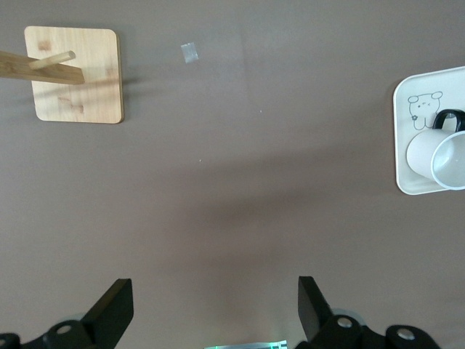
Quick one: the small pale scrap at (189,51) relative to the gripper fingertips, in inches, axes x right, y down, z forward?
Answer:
-2.7, -11.2, 12.9
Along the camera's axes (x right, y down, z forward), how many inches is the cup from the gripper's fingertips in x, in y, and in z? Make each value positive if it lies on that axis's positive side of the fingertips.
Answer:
12.9, -4.2, 10.7
